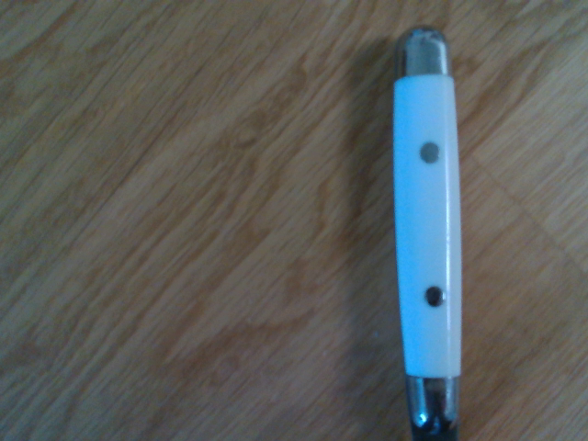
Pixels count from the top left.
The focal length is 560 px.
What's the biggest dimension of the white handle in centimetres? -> About 7.3 centimeters
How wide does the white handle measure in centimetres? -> About 1.5 centimeters
